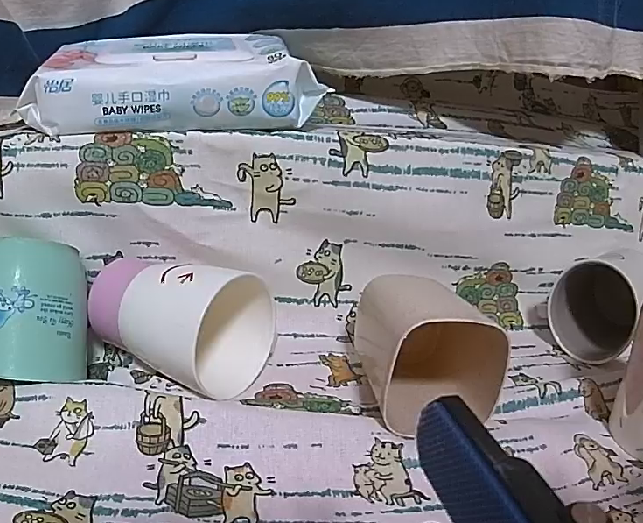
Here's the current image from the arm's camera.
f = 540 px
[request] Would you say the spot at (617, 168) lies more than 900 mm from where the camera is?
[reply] no
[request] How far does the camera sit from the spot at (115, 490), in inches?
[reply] 9 in
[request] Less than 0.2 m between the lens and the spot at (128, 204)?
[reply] no
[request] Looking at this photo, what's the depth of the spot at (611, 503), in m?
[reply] 0.24 m
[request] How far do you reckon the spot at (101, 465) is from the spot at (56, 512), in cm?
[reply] 4 cm
